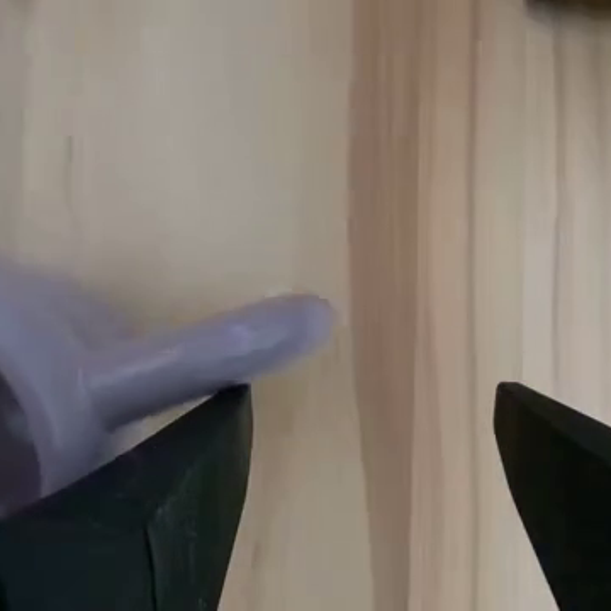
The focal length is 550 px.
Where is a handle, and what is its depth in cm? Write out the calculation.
Pixel: (221, 347)
Opposite edges: (200, 322), (223, 388)
Size in pixels = √((223 − 200)² + (388 − 322)²) = 70 px
True size ≈ 1.3 cm
Distance from the camera = focal length × true size / size in pixels = 550 × 1.3 / 70 = 10.2 cm
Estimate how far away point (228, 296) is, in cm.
19.3
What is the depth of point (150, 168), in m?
0.188
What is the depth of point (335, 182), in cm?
20.4
